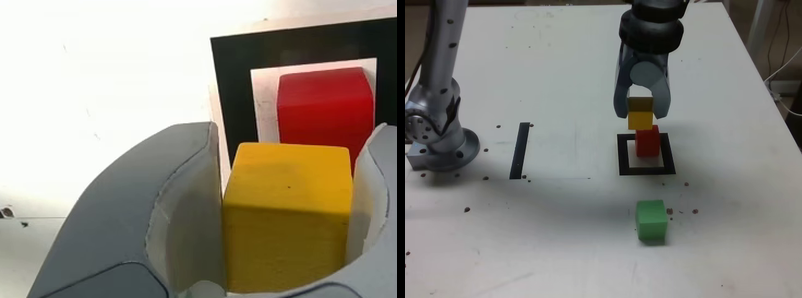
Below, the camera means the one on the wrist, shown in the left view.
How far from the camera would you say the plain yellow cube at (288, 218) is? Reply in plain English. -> I'd say 11.5 cm.
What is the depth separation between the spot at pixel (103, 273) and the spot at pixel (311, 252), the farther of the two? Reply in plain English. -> Approximately 4.3 cm.
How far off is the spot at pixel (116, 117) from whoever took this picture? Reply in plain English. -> About 24.8 cm from the camera.
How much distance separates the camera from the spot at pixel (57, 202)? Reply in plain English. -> 29.0 cm.
